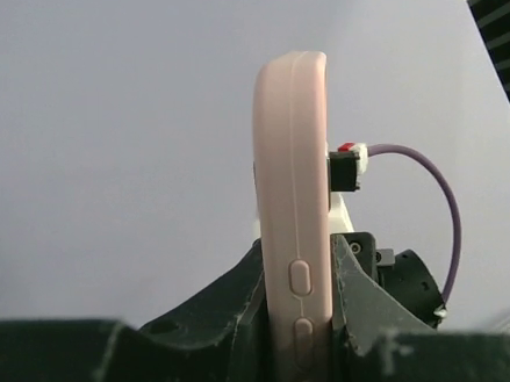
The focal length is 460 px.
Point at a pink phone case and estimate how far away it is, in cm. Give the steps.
Pixel: (291, 121)
Edges: (262, 245), (329, 243)
Apparent size = √((329 − 262)² + (245 − 243)²) = 67 px
Physical size ≈ 1.2 cm
Distance from the camera = focal length × physical size / apparent size = 460 × 1.2 / 67 = 8.2 cm
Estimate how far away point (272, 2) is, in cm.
76.6
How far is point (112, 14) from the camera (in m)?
0.722
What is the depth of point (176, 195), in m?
0.760
